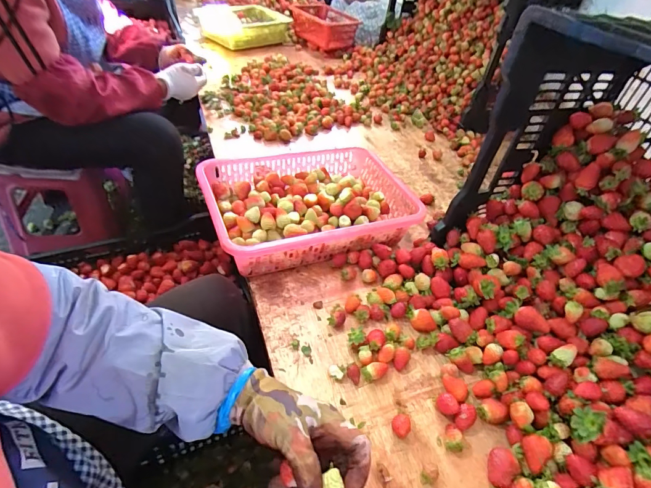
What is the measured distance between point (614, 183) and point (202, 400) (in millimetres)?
587

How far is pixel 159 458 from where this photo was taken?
61.8 cm

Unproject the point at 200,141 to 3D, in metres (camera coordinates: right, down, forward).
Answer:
(-0.410, -0.335, 1.233)

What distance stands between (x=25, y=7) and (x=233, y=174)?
39.0cm

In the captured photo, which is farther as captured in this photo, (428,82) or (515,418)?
(428,82)

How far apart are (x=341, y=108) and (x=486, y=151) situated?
589 millimetres

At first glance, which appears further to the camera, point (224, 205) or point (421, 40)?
point (421, 40)

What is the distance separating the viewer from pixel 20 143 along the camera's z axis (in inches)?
29.78

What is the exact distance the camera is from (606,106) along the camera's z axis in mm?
551

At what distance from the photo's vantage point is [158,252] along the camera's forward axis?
0.905 meters

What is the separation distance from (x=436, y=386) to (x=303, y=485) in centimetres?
25.7

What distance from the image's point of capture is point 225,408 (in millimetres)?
349

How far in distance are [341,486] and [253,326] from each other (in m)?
0.264

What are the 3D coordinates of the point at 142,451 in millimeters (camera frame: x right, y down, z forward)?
(-296, 335, 608)

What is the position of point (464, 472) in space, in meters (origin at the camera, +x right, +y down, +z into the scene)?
(0.159, 0.262, 0.432)

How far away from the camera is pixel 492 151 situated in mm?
565

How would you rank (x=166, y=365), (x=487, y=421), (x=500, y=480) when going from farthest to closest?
(x=487, y=421)
(x=500, y=480)
(x=166, y=365)

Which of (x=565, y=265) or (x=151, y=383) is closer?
(x=151, y=383)

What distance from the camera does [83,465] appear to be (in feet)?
1.186

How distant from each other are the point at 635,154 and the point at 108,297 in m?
0.696

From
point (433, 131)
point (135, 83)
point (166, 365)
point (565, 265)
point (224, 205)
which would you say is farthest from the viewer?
point (433, 131)

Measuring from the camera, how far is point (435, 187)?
873 mm

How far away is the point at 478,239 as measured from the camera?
0.602m
